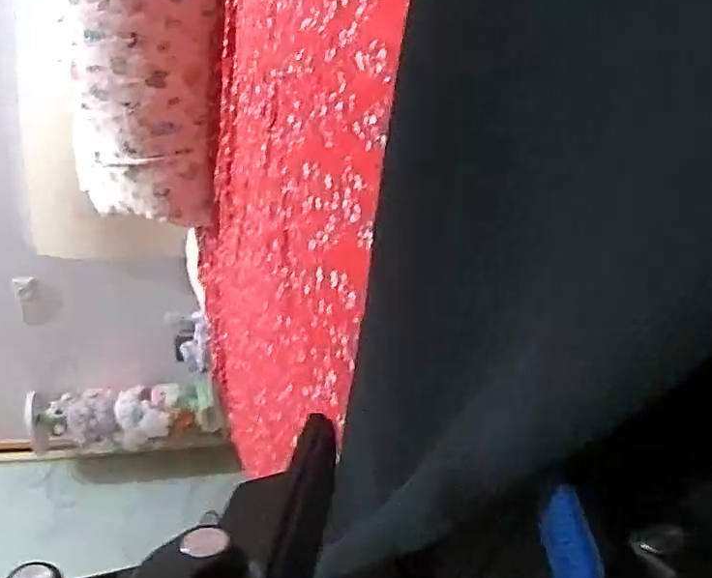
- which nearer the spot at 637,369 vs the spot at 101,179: the spot at 637,369
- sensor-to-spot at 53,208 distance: 68.0 inches
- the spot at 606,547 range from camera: 2.7 inches
